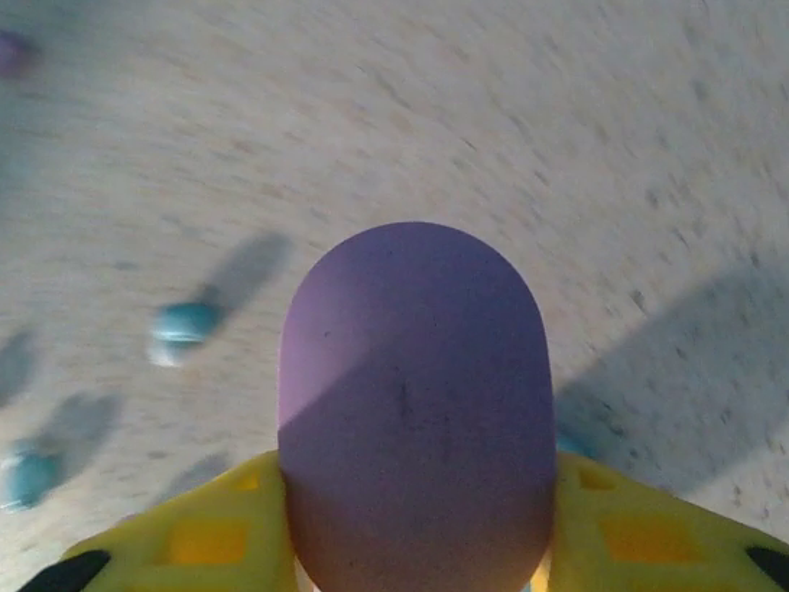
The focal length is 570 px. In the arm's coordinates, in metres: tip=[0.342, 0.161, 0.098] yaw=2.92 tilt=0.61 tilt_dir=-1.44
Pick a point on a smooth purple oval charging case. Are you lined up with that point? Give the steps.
Smooth purple oval charging case: pixel (414, 405)
Where the gripper would land if it went straight down: (423, 490)
Gap right in the image ≈ 0.003 m
Gap up in the image ≈ 0.016 m
Image right, in the arm's axes = (cos(yaw), sin(yaw)) = (cos(2.92), sin(2.92)) = (-0.976, 0.220)
Image up, in the arm's axes = (-sin(yaw), cos(yaw)) = (-0.220, -0.976)
Move = gap right * image right + gap up * image up = 0.003 * (-0.976, 0.220) + 0.016 * (-0.220, -0.976) = (-0.006, -0.015) m
Target = tip + move = (0.342, 0.161) + (-0.006, -0.015) = (0.336, 0.146) m
Distance to move = sqrt((-0.006)^2 + (-0.015)^2) = 0.016 m
Lined up (within 0.02 m)? 0.016 < 0.02, so yes
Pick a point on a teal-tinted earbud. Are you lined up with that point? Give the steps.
Teal-tinted earbud: pixel (184, 325)
Where the gripper would land if it went straight down: (423, 490)
Gap right in the image ≈ -0.106 m
Gap up in the image ≈ 0.031 m
Image right, in the arm's axes = (cos(yaw), sin(yaw)) = (cos(2.92), sin(2.92)) = (-0.976, 0.220)
Image up, in the arm's axes = (-sin(yaw), cos(yaw)) = (-0.220, -0.976)
Move = gap right * image right + gap up * image up = -0.106 * (-0.976, 0.220) + 0.031 * (-0.220, -0.976) = (0.097, -0.054) m
Target = tip + move = (0.342, 0.161) + (0.097, -0.054) = (0.439, 0.107) m
Distance to move = sqrt(0.097^2 + (-0.054)^2) = 0.111 m
Lined up (within 0.02 m)? 0.111 >= 0.02, so no
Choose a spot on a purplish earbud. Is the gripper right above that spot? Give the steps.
Purplish earbud: pixel (9, 52)
Where the gripper would land if it went straight down: (423, 490)
Gap right in the image ≈ -0.204 m
Gap up in the image ≈ 0.151 m
Image right, in the arm's axes = (cos(yaw), sin(yaw)) = (cos(2.92), sin(2.92)) = (-0.976, 0.220)
Image up, in the arm's axes = (-sin(yaw), cos(yaw)) = (-0.220, -0.976)
Move = gap right * image right + gap up * image up = -0.204 * (-0.976, 0.220) + 0.151 * (-0.220, -0.976) = (0.166, -0.192) m
Target = tip + move = (0.342, 0.161) + (0.166, -0.192) = (0.508, -0.031) m
Distance to move = sqrt(0.166^2 + (-0.192)^2) = 0.254 m
Lined up (within 0.02 m)? 0.254 >= 0.02, so no
